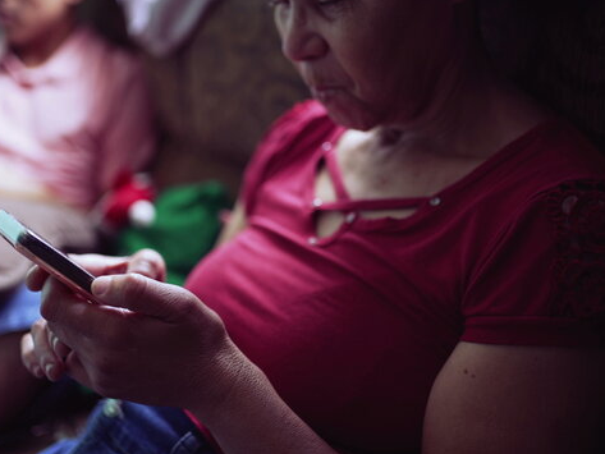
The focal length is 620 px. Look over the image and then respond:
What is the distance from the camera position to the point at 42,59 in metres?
1.77

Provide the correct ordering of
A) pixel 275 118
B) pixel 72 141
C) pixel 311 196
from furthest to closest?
pixel 72 141 > pixel 275 118 > pixel 311 196

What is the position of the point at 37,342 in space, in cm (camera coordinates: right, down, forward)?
(-30, 13, 69)

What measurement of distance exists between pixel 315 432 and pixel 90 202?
1271 millimetres

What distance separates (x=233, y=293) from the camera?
74cm

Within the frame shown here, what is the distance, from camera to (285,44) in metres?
0.71

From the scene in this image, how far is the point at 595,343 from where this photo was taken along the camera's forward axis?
0.55m

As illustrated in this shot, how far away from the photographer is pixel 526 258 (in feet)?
1.87

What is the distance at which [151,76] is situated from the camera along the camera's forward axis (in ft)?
5.55

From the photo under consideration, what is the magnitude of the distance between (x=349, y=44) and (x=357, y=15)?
0.03 meters

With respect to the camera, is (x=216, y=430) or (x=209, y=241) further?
(x=209, y=241)

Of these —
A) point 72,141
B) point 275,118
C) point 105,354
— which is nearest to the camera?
point 105,354

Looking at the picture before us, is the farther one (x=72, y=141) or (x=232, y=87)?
(x=72, y=141)

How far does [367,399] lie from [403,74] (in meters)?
0.35

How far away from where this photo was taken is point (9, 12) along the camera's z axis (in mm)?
1652

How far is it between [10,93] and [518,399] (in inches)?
63.5

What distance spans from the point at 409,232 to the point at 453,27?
0.24 m

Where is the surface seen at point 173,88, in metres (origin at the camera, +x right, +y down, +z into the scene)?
(-0.34, -0.36, 1.61)

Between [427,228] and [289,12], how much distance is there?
0.28 m

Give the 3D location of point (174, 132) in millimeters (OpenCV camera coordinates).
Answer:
(-350, -259, 1682)

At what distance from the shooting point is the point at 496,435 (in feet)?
1.81

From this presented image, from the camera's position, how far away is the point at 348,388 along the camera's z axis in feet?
2.11

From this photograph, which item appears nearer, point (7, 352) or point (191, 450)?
point (191, 450)
